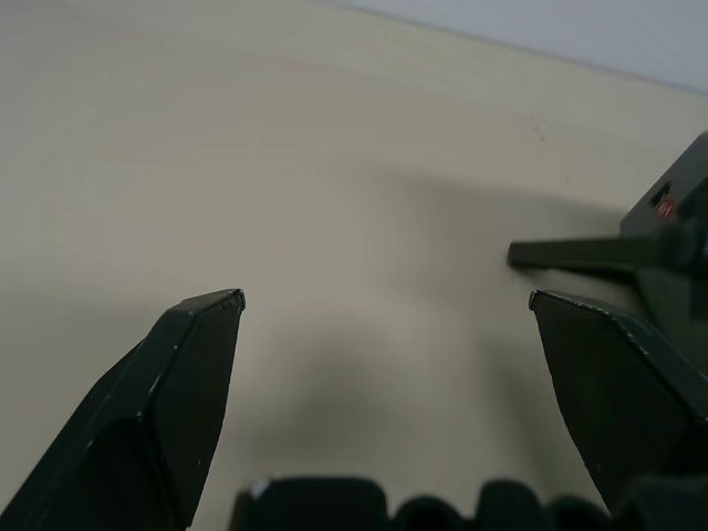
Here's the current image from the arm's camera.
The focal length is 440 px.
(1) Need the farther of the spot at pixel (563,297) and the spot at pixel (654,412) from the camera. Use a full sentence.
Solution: Of the spot at pixel (563,297) and the spot at pixel (654,412), the one sitting further away is the spot at pixel (563,297).
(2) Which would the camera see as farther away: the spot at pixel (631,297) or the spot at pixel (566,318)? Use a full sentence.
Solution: In this photo, of the spot at pixel (631,297) and the spot at pixel (566,318), the more distant one is the spot at pixel (631,297).
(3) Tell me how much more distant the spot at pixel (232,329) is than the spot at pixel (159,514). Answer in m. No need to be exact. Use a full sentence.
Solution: The spot at pixel (232,329) is farther from the camera than the spot at pixel (159,514) by 0.03 meters.
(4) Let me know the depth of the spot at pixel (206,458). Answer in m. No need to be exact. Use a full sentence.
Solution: As far as I can tell, the spot at pixel (206,458) is 0.08 meters from the camera.
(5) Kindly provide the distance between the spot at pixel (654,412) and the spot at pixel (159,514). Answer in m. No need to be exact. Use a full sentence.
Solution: The distance separating the spot at pixel (654,412) and the spot at pixel (159,514) is roughly 0.08 meters.
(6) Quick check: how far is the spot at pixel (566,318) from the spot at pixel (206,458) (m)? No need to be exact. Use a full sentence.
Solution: As the crow flies, the spot at pixel (566,318) to the spot at pixel (206,458) is 0.07 meters.
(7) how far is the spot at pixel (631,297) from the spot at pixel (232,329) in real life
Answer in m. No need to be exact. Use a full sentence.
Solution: The spot at pixel (631,297) lies at a distance from the spot at pixel (232,329) of about 0.18 meters.
